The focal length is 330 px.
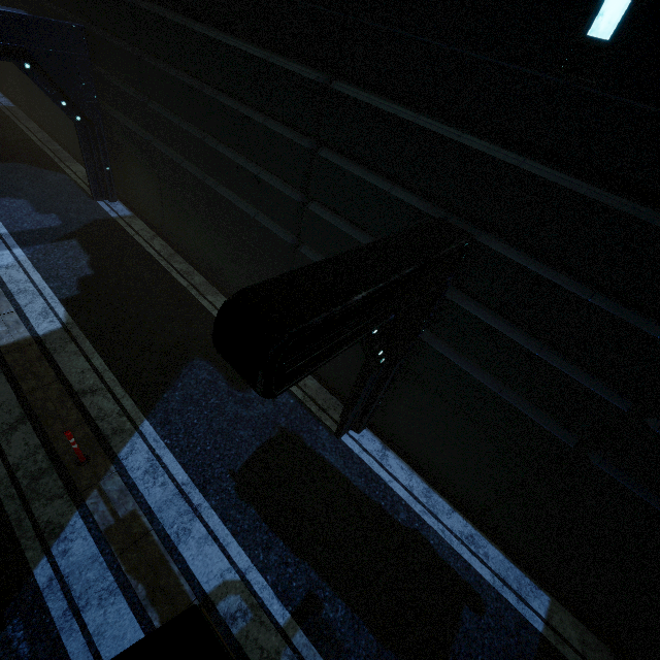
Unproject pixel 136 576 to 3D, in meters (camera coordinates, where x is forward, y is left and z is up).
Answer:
(4.86, 2.85, -3.64)

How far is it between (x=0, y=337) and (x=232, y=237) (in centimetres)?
546

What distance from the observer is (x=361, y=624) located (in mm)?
5098

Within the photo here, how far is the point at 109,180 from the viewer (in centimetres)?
1165

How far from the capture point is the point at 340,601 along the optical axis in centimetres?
524

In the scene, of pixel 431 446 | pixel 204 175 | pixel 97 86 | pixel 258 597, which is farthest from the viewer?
pixel 97 86

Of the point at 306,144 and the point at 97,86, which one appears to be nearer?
the point at 306,144

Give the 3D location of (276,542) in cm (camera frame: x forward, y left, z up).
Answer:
(561, 90, -362)

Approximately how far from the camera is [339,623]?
16.6ft

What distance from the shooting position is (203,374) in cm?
769

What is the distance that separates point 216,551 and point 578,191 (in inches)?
277

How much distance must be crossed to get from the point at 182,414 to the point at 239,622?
3.70 metres

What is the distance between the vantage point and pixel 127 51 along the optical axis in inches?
322

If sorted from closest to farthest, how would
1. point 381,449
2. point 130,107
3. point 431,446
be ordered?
point 431,446, point 381,449, point 130,107

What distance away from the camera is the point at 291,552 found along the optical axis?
5.57m

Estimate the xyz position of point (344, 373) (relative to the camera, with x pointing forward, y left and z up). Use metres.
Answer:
(7.75, -0.35, -1.03)

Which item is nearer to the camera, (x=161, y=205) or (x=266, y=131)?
(x=266, y=131)

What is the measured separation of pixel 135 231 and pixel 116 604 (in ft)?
33.9

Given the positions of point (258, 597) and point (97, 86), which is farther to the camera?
point (97, 86)

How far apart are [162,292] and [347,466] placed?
688 centimetres

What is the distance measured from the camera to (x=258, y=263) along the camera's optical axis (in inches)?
328

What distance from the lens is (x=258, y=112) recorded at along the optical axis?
6.34 m

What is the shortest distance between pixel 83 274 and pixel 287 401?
6779mm
